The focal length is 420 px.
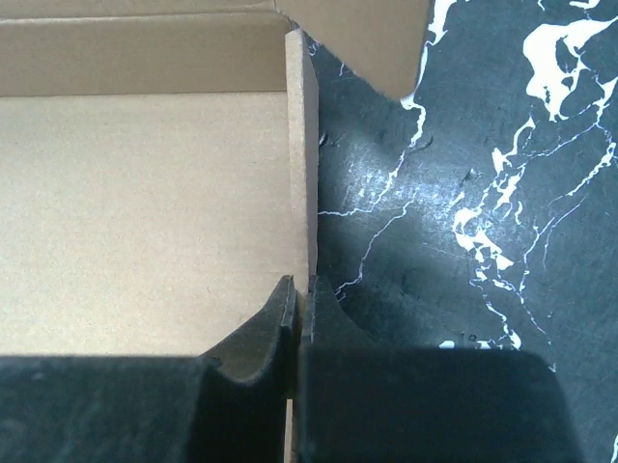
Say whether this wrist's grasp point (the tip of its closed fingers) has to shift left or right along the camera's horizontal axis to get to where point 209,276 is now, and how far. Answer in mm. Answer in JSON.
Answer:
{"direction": "left", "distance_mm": 44}

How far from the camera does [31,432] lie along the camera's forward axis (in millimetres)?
30

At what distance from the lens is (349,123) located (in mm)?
185

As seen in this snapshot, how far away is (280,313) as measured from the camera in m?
0.104

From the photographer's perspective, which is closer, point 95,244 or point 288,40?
point 288,40

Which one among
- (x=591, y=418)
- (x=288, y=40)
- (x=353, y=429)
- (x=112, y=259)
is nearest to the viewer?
(x=353, y=429)

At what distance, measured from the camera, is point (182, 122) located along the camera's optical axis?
0.640 ft

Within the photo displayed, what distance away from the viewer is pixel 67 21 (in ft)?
0.445

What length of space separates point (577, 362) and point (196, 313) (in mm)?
166

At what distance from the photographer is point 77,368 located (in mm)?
33

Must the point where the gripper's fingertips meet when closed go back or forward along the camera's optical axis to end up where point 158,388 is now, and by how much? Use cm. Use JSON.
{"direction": "back", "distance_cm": 11.7}

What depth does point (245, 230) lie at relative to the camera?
0.191m

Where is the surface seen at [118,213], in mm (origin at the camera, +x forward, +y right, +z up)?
(200, -90, 8)

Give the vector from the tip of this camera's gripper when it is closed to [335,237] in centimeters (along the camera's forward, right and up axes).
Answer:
(3.8, 1.4, 1.6)

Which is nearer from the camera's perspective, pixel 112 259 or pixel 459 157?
pixel 459 157

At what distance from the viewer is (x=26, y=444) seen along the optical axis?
0.030 metres

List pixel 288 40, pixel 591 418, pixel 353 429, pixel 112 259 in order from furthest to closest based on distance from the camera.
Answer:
pixel 112 259 → pixel 591 418 → pixel 288 40 → pixel 353 429

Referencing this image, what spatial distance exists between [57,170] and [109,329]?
0.264ft

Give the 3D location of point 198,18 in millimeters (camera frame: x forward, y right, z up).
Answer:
(130, -34, 65)

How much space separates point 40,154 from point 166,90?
0.238 ft

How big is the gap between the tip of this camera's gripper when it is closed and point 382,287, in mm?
48

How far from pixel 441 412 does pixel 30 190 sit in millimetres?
231

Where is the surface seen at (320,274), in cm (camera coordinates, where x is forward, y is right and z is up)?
(18.9, 0.5, -1.9)

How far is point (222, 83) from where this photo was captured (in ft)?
0.594

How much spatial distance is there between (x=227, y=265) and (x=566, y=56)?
0.557 ft

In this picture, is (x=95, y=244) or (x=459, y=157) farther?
(x=95, y=244)

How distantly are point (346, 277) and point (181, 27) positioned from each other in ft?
0.377
